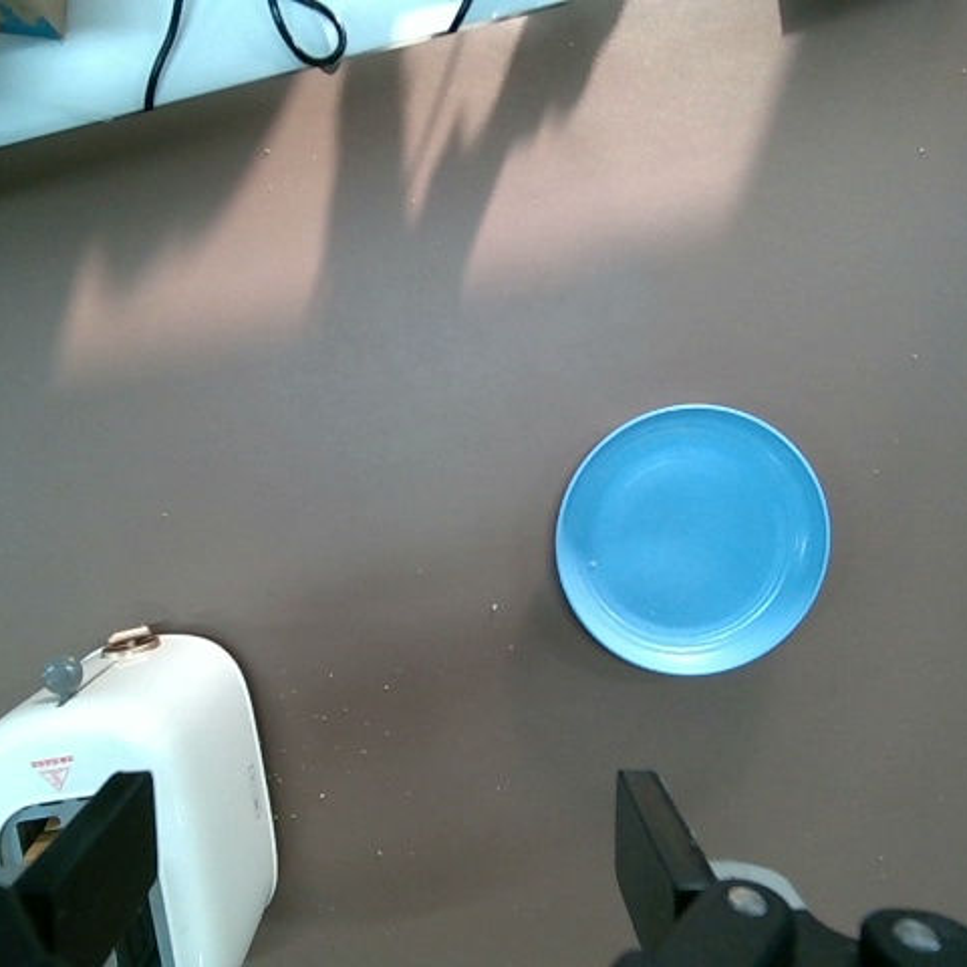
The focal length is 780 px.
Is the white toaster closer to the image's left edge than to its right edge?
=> Yes
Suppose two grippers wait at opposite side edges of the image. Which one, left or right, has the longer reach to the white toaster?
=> Right
